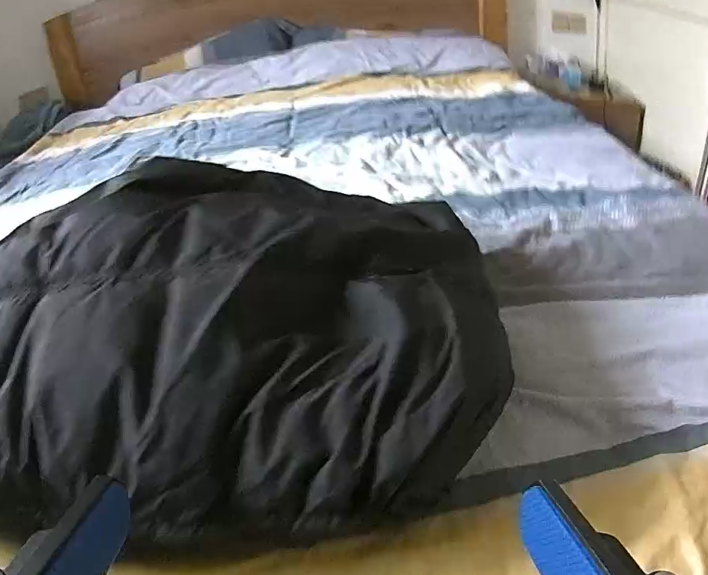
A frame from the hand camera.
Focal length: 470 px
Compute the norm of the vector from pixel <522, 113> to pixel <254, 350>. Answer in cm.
101 centimeters
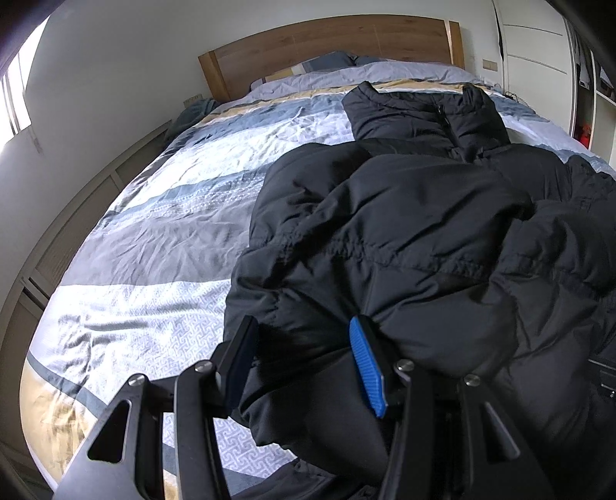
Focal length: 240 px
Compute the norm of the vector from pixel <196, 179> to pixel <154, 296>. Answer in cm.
31 centimeters
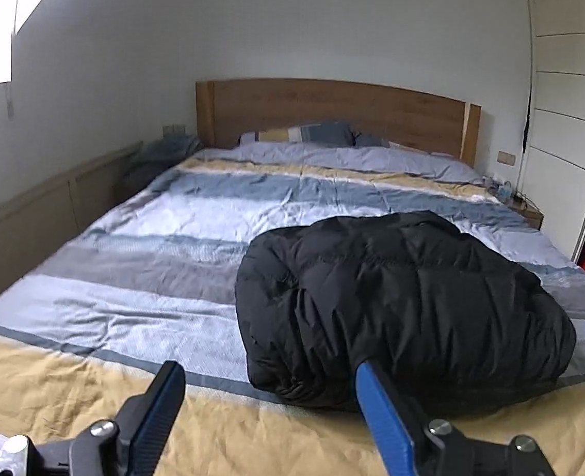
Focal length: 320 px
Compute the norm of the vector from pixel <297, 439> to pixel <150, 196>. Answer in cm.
103 centimeters
